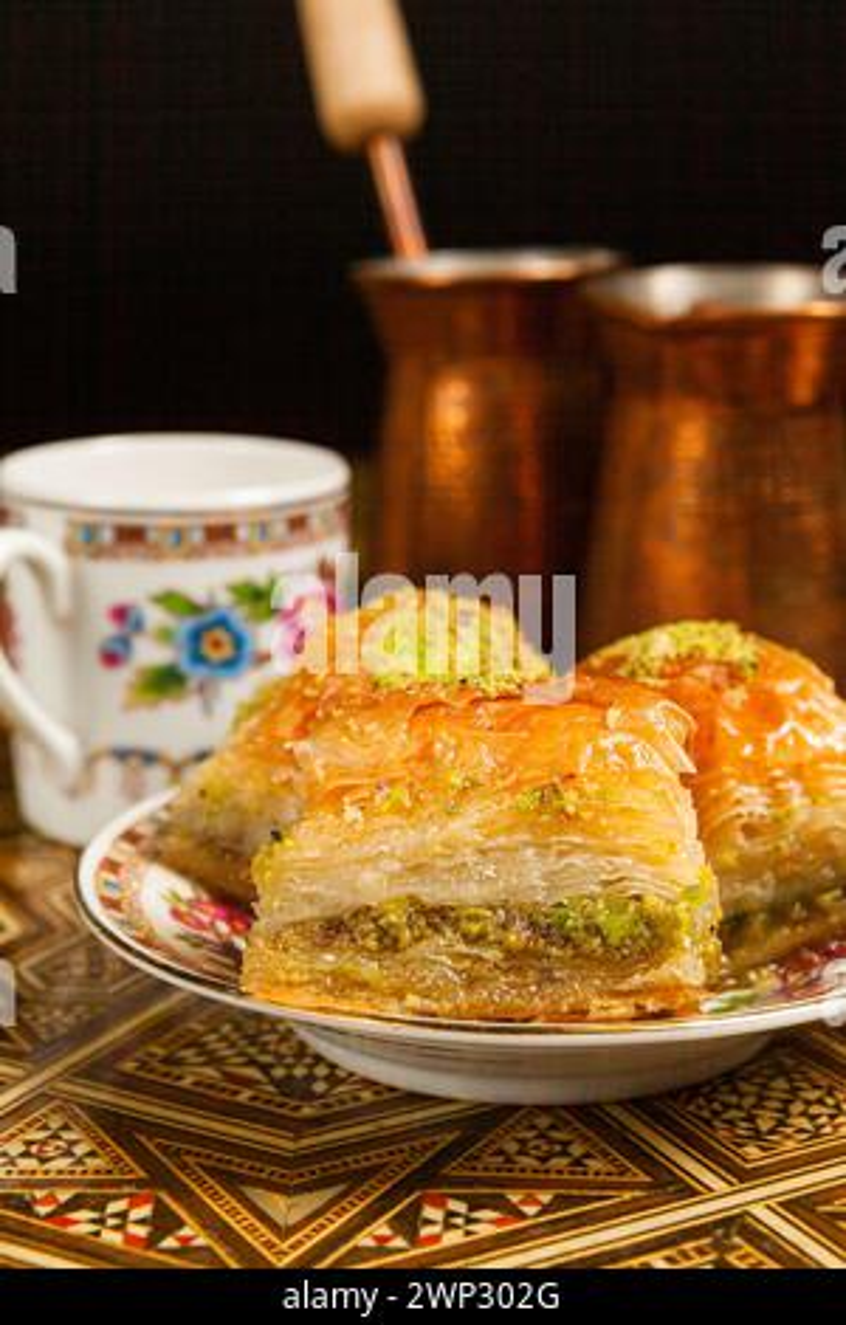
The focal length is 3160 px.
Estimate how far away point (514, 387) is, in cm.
64.2
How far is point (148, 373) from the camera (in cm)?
80.7
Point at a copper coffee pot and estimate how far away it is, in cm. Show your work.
Position in the image: (486, 410)
Edges: (480, 573), (492, 255)
Size in pixels = √((492 − 480)² + (573 − 255)²) = 318 px
Physical size ≈ 6.5 cm
Distance from the camera = focal length × physical size ÷ size in pixels = 3160 × 6.5 ÷ 318 = 64.6 cm
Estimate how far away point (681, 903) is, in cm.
46.2
